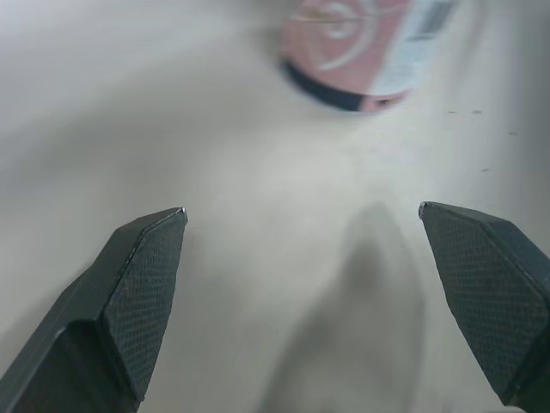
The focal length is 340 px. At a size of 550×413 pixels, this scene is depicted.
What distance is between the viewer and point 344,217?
120mm

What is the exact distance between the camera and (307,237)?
11.3 cm

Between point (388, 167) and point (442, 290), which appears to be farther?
point (388, 167)

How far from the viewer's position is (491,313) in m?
0.069

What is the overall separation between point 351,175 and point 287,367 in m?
0.074

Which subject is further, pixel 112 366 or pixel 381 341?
pixel 381 341

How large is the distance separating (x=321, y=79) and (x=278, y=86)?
0.068 ft

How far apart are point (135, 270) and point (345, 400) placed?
0.209 ft

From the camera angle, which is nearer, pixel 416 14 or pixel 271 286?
pixel 271 286

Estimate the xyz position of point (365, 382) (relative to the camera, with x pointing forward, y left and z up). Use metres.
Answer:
(0.090, -0.024, -0.047)

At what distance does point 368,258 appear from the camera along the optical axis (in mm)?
111

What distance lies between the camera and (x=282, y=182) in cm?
12.6

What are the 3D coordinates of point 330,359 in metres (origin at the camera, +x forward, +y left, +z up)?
(0.093, -0.015, -0.042)

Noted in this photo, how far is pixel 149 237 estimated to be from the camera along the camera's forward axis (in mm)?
76

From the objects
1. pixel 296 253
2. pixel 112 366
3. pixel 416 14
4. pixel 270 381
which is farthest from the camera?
pixel 416 14

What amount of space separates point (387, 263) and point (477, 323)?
3.9cm

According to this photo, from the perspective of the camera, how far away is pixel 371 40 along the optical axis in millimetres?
141

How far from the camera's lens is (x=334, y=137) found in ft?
0.473

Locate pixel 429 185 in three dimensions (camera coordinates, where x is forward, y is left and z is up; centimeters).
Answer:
(13.5, -6.1, 0.8)

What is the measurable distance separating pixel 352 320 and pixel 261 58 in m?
0.137

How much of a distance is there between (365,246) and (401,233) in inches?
0.60

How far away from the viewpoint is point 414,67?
153 millimetres

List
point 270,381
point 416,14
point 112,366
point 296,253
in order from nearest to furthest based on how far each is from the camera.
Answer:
point 112,366 < point 270,381 < point 296,253 < point 416,14
